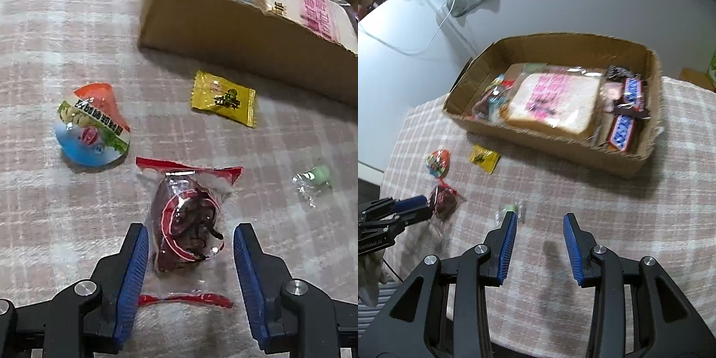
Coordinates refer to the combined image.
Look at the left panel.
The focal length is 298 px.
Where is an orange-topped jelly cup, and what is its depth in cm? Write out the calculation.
Position in the image: (94, 126)
Endpoints: (75, 89), (106, 167)
Size in the image = sqrt((106 - 75)^2 + (167 - 89)^2) = 84 px
True size: about 4.3 cm
Depth = focal length * true size / size in the image = 298 * 4.3 / 84 = 15.3 cm
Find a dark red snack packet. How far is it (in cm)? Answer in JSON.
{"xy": [188, 221], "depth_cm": 12.9}
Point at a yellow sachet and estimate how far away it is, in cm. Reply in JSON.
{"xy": [224, 98], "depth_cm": 18.9}
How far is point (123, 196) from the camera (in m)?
0.154
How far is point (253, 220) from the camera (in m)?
0.175
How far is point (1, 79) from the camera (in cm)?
14.9
